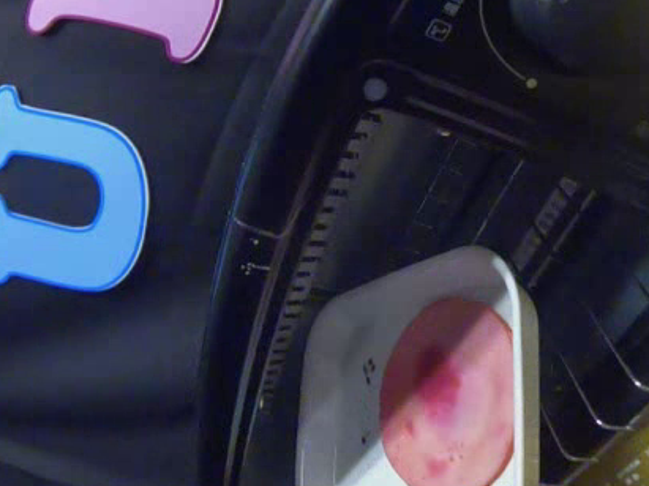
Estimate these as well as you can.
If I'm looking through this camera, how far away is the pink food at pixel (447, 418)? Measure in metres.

Looks like 0.175 metres.

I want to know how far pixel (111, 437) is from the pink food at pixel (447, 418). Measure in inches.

They're about 34.5 inches apart.

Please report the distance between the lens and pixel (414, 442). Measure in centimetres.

The camera is 18.9 centimetres from pixel (414, 442).

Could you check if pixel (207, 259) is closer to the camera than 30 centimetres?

no

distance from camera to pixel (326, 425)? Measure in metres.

Around 0.247 metres.

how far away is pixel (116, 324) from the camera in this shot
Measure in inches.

About 31.3 inches from the camera.

